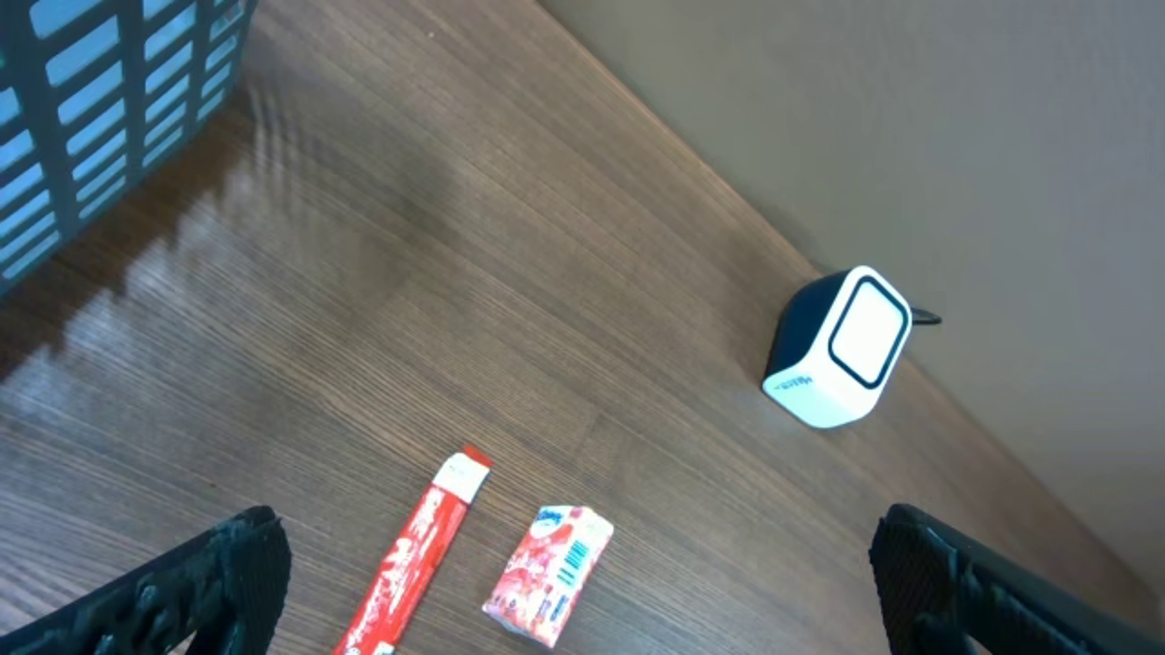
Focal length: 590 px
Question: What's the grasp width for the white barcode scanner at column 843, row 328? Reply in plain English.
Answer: The white barcode scanner at column 843, row 328: about 4.0 in.

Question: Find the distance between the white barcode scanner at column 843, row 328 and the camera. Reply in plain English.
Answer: It's 19.3 in away.

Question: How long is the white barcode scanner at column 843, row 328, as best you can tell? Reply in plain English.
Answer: Best guess, 5.6 in.

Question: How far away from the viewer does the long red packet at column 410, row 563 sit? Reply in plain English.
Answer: Approximately 12.9 in.

